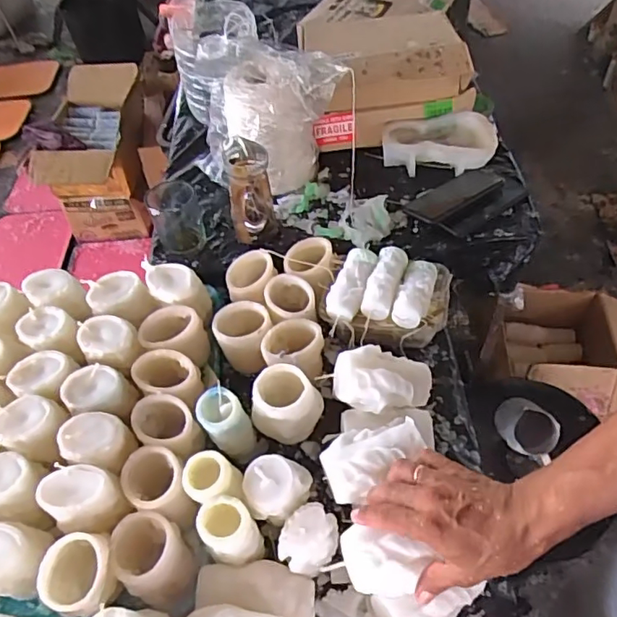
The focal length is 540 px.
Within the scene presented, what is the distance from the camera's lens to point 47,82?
239.6 cm

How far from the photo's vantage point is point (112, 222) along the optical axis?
1.749 metres

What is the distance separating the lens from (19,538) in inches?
21.14

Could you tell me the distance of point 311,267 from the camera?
726mm

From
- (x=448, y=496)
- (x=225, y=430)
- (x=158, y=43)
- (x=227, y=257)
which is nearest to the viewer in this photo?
(x=448, y=496)

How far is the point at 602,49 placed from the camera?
2.233 m

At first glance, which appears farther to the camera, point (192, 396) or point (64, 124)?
point (64, 124)

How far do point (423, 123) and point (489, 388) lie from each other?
533 mm

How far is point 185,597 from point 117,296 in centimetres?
36.8

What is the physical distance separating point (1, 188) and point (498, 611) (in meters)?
2.158

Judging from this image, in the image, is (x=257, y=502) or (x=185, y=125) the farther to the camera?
(x=185, y=125)

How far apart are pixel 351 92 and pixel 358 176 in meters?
0.129

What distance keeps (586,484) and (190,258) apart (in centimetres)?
59.6

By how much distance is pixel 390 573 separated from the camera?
492 mm

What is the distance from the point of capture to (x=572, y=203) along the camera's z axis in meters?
1.797

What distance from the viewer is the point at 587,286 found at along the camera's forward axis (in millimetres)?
1587

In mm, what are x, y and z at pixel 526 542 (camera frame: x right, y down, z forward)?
(177, 190, 433)

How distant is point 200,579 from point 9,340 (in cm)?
39.7

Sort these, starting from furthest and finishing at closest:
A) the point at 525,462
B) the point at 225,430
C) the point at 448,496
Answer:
1. the point at 525,462
2. the point at 225,430
3. the point at 448,496

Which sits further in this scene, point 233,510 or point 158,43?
point 158,43

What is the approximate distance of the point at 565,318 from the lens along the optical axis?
54.83 inches

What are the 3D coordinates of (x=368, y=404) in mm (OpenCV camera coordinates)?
(68, 109, 607)

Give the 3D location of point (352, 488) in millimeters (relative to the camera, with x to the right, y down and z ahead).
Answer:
(45, 183, 546)
